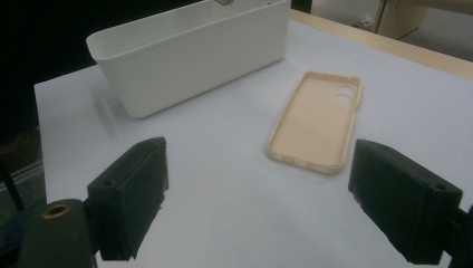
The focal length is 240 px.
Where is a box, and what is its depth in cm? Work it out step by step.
Location: (190, 53)
Endpoints: (107, 78), (288, 24)
Apparent span = √((288 − 107)² + (78 − 24)²) = 189 px
True span ≈ 26.0 cm
Distance from the camera = focal length × true span / apparent span = 240 × 26.0 / 189 = 33.0 cm
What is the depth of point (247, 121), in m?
0.305
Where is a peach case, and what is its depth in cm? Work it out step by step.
Location: (316, 120)
Endpoints: (282, 112), (353, 128)
Apparent span = √((353 − 282)² + (128 − 112)²) = 73 px
True span ≈ 8.4 cm
Distance from the camera = focal length × true span / apparent span = 240 × 8.4 / 73 = 27.6 cm
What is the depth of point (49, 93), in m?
0.407
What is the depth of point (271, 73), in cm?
37.8
